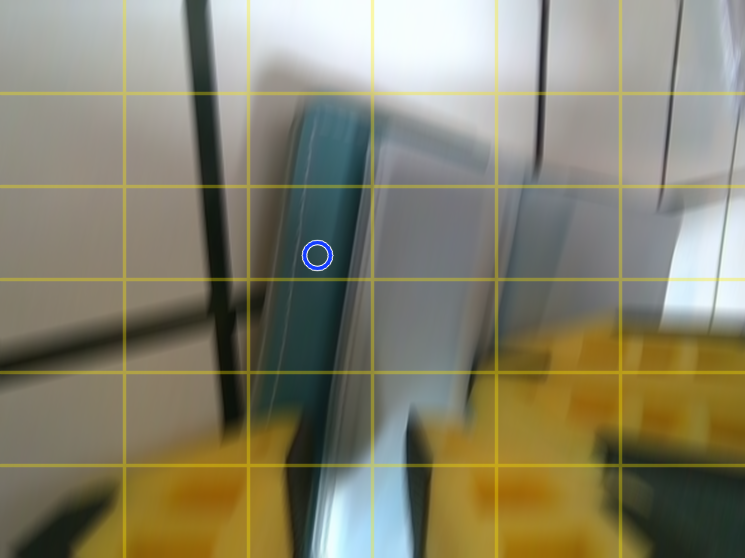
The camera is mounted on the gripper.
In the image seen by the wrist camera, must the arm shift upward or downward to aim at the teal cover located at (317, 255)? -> up
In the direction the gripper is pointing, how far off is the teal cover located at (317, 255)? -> about 1.0 centimeters
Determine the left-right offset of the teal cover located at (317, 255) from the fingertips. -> 0.7 centimeters to the left
